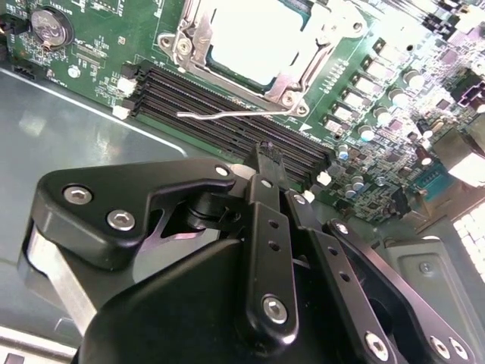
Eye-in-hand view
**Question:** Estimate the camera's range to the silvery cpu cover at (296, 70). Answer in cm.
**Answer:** 17.3 centimeters.

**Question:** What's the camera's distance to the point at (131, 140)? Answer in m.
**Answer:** 0.207 meters.

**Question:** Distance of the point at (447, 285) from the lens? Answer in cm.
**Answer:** 16.8 centimeters.

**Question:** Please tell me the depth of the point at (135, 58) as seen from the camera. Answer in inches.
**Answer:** 7.4 inches.

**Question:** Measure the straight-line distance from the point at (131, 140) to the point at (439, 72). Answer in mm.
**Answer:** 196 millimeters.

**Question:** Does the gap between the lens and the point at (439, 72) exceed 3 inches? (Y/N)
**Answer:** Y.

